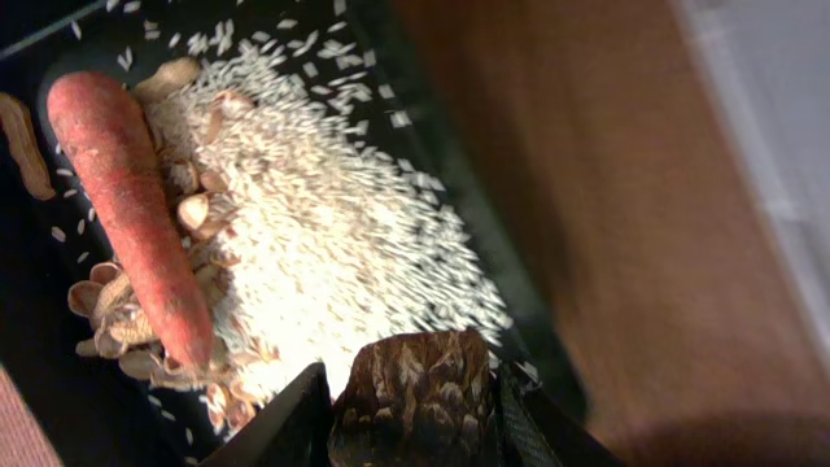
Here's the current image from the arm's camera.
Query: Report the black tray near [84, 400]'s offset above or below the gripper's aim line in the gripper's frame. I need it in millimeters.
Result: Down 66 millimeters.
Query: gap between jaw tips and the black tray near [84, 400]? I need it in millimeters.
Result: Approximately 161 millimeters.
